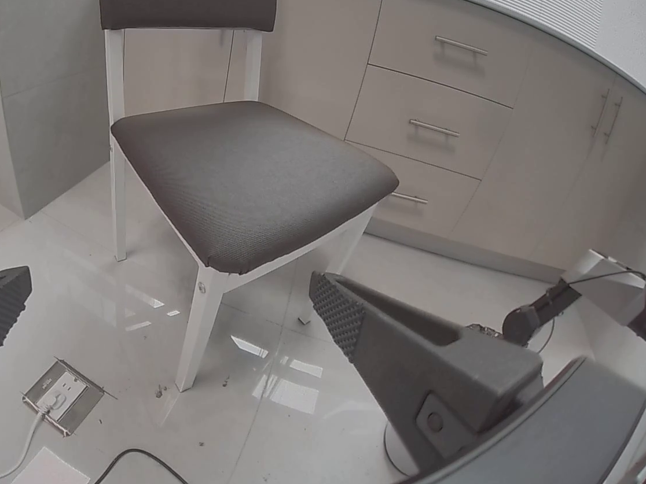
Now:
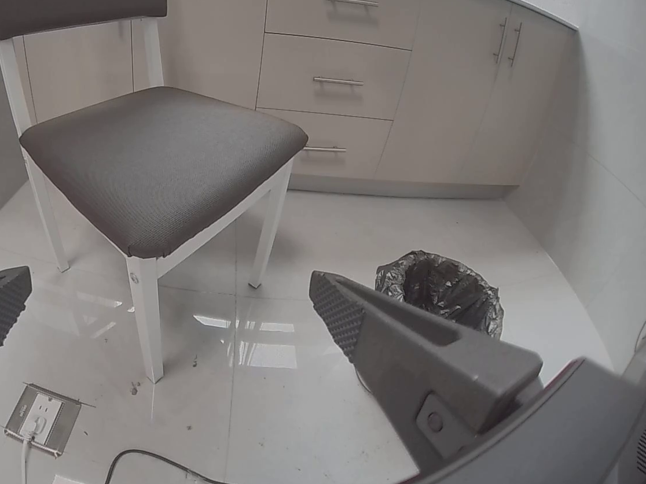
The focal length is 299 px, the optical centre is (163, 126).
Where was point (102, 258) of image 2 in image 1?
[159, 257]
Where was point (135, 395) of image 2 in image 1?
[158, 399]
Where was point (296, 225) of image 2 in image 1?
[361, 271]
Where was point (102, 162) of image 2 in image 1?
[192, 166]
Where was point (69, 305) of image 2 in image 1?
[117, 295]
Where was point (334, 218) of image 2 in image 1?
[398, 271]
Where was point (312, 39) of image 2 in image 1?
[415, 79]
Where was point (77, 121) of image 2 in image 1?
[170, 121]
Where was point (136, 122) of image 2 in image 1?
[229, 133]
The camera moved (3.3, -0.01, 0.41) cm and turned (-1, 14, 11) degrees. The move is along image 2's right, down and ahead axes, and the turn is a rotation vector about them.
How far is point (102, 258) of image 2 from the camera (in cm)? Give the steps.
Match in image 1: (159, 257)
Lens distortion: too large to triangulate
Estimated depth: about 77.7 cm
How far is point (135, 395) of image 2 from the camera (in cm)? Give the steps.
Match in image 1: (158, 399)
Lens distortion: too large to triangulate
Estimated depth: about 45.7 cm
